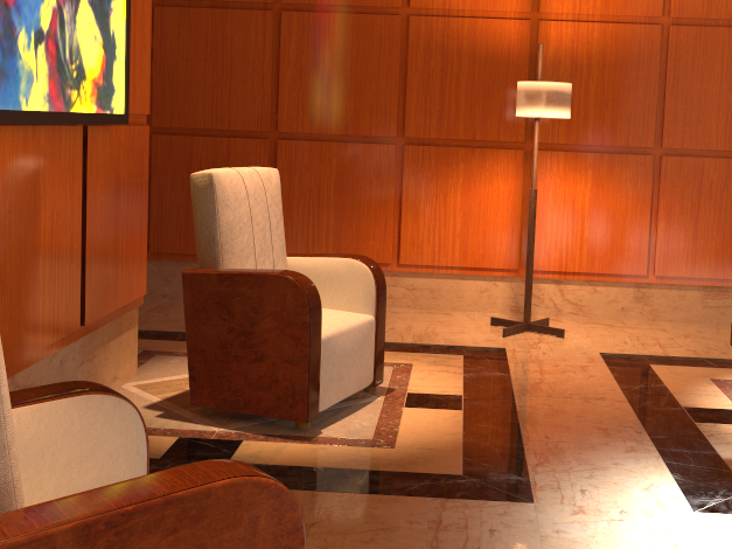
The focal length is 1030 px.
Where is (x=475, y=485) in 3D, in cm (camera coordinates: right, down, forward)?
(36, 69, 344)

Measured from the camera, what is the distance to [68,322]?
12.4 feet

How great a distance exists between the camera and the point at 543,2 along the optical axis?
6.23m

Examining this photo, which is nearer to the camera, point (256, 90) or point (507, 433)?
point (507, 433)

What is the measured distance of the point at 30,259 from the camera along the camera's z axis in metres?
3.43

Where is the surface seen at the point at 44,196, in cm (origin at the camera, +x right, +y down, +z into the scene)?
(-107, -26, 351)

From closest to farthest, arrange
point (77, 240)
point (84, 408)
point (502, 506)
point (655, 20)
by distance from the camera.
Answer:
point (84, 408) → point (502, 506) → point (77, 240) → point (655, 20)

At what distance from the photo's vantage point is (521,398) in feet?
14.9

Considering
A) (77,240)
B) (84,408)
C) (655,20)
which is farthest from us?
(655,20)

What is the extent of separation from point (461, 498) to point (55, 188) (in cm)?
172

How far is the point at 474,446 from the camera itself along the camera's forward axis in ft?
12.6

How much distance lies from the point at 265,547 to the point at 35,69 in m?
2.00

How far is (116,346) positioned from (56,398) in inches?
91.4

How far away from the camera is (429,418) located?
13.8 ft

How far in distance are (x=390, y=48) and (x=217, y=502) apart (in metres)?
5.01

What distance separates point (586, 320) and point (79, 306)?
11.5ft

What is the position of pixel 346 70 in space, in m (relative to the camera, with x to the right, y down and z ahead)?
(-0.12, -1.27, 6.40)

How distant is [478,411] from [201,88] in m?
3.17

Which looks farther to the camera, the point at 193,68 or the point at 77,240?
the point at 193,68

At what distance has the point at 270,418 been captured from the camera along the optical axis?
13.6 feet

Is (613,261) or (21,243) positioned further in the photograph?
(613,261)

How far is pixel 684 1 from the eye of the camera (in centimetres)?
615

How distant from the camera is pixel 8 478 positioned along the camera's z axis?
5.24 feet
